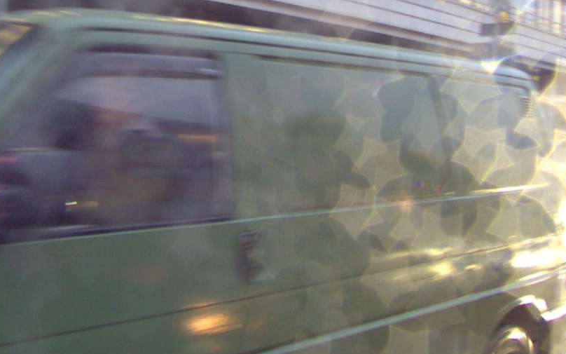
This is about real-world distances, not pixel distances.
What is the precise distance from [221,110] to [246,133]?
0.20m

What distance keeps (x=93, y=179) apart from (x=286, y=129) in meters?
0.73

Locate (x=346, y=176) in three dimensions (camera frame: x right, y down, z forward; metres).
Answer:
(0.22, -0.01, 2.63)

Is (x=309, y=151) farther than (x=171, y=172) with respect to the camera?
Yes

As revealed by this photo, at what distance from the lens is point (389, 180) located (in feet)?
9.37

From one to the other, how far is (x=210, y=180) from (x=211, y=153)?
14cm

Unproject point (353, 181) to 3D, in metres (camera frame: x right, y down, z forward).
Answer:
(0.24, 0.01, 2.63)

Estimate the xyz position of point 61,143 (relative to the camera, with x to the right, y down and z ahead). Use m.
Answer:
(-0.56, -0.08, 1.69)

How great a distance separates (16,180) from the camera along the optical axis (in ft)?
10.8

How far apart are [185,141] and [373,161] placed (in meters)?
0.75

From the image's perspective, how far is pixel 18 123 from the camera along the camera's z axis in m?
1.65

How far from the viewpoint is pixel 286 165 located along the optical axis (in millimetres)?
2352

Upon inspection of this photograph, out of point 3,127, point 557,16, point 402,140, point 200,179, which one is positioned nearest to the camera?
point 3,127

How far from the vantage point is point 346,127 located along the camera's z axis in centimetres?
267

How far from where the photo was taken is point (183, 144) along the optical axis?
2369 mm

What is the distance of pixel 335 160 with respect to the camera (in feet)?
8.49

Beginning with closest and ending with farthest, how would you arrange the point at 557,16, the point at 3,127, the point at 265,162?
the point at 3,127 → the point at 265,162 → the point at 557,16

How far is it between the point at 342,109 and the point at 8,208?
5.36 feet

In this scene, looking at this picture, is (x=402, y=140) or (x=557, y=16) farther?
(x=557, y=16)

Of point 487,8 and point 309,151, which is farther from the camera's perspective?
point 487,8

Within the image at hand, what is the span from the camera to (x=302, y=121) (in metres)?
2.49

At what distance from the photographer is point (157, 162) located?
228cm

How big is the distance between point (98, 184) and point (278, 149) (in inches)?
27.4
